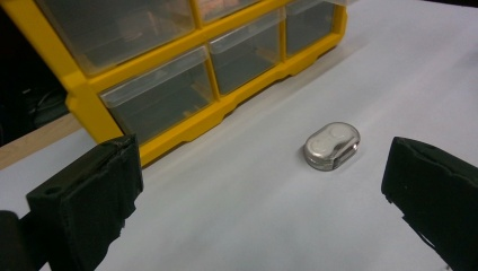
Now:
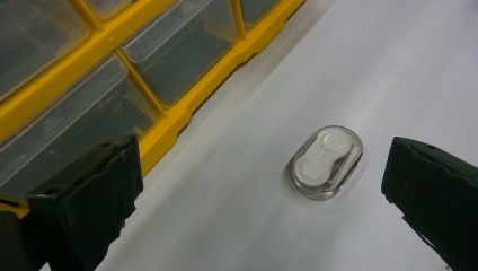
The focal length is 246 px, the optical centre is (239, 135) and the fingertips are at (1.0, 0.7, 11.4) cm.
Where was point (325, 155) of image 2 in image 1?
[331, 139]
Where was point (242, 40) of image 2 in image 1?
[283, 63]
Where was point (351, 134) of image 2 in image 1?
[352, 129]
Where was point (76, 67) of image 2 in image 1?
[181, 45]
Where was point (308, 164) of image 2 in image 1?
[317, 143]
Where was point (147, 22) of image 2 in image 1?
[227, 31]
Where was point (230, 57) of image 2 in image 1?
[271, 72]
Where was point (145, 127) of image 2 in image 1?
[202, 105]
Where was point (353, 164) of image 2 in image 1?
[349, 146]
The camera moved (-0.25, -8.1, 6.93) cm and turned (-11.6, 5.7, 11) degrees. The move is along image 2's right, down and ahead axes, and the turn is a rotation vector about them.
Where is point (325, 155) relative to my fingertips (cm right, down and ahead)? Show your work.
Same point in image 1: (331, 139)
Lens distortion: small
With the camera's turn undone = (331, 139) rotated by (11.6, -5.7, -11) degrees = (300, 74)
Disparity in y = 74 - 155 = -81 px
Pixels from centre = 74 - 135 = -61 px
Depth = (focal length × move down - pixels from centre × move ahead) / disparity = (246 × (-8.1) - (-61) × 6.93) / (-81) = (-1992.6 - (-422.73)) / (-81) = -1569.87 / (-81) = 19.4 cm
Right of the camera = (x - centre x) × depth / focal length = (325 - 239) × 19.4 / 246 = 6.8 cm
Down from the camera = (y - centre y) × depth / focal length = (155 - 135) × 19.4 / 246 = 1.6 cm
Offset = (right, down, depth) - fingertips = (6.8, 1.6, 19.4) - (1.0, 0.7, 11.4) = (5.8, 0.9, 8.0) cm
If I closed now, would that point be between the fingertips? no
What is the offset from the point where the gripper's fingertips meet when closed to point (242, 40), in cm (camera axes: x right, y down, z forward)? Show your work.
Same point in image 1: (283, 63)
Lens distortion: small
With the camera's turn undone = (283, 63) rotated by (11.6, -5.7, -11) degrees = (240, 1)
Disparity in y = 1 - 40 = -39 px
Pixels from centre = 1 - 135 = -134 px
Depth = (focal length × move down - pixels from centre × move ahead) / disparity = (246 × (-8.1) - (-134) × 6.93) / (-39) = (-1992.6 - (-928.62)) / (-39) = -1063.98 / (-39) = 27.3 cm
Right of the camera = (x - centre x) × depth / focal length = (242 - 239) × 27.3 / 246 = 0.3 cm
Down from the camera = (y - centre y) × depth / focal length = (40 - 135) × 27.3 / 246 = -10.5 cm
Offset = (right, down, depth) - fingertips = (0.3, -10.5, 27.3) - (1.0, 0.7, 11.4) = (-0.7, -11.2, 15.9) cm
If I closed now, would that point be between the fingertips? no
